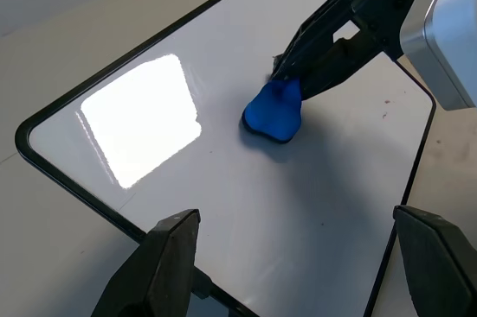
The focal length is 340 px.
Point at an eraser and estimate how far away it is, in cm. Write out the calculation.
Location: (273, 115)
Endpoints: (271, 80), (271, 140)
Size in the image = 140 - 80 = 60 px
True size ≈ 4.0 cm
Distance = focal length × true size / size in the image = 340 × 4.0 / 60 = 22.7 cm
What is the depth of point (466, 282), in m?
0.079
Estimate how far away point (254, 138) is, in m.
0.220
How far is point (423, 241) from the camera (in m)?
0.100
